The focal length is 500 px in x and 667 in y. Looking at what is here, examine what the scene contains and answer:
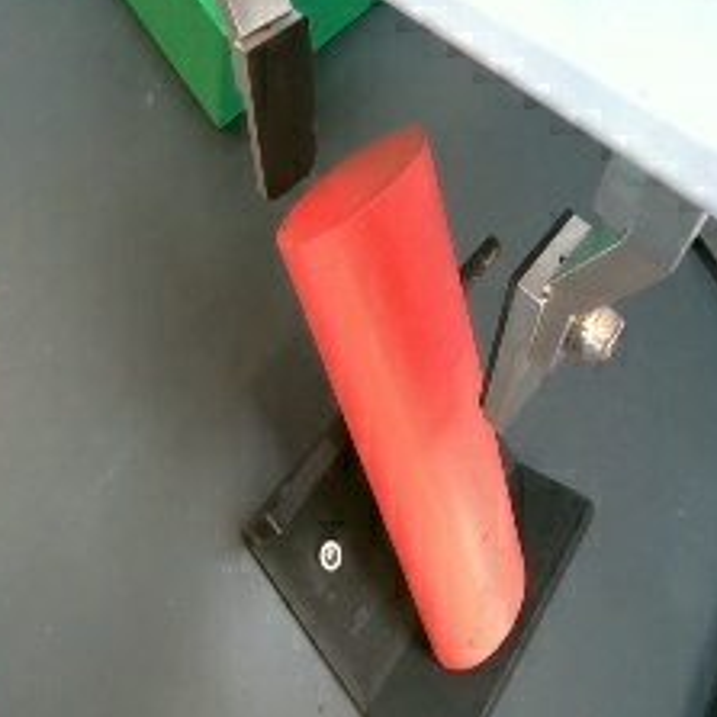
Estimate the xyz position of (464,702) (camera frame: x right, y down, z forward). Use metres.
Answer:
(0.042, 0.103, 0.196)

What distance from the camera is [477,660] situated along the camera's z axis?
19.8cm

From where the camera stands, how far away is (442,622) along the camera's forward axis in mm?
191

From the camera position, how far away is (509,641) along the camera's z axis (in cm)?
20.5

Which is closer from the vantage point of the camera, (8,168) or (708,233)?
(8,168)

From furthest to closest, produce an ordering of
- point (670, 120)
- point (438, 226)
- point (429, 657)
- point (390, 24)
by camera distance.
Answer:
point (390, 24)
point (429, 657)
point (438, 226)
point (670, 120)

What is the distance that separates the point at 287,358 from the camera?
0.785ft

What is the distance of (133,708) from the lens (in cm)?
18.8

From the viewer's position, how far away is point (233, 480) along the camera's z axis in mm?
219

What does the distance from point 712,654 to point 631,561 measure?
64 millimetres

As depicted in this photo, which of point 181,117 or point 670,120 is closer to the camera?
point 670,120

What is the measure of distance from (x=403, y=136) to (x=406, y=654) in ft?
0.529

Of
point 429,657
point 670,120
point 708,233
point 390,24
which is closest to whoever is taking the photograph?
point 670,120

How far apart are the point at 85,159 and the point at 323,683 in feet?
0.675

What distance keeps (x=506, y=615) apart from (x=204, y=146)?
0.214 m

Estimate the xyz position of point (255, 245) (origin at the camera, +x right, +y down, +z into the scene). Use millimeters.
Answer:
(-50, -41, 247)

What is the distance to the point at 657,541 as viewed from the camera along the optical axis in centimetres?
28.6

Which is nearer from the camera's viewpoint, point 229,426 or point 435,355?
point 435,355

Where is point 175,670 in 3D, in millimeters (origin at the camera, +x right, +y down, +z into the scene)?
(-72, 92, 195)

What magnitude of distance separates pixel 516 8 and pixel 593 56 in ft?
0.037

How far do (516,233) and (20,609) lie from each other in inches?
11.06

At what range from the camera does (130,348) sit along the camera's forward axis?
0.713ft

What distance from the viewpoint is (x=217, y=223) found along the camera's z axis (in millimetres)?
243
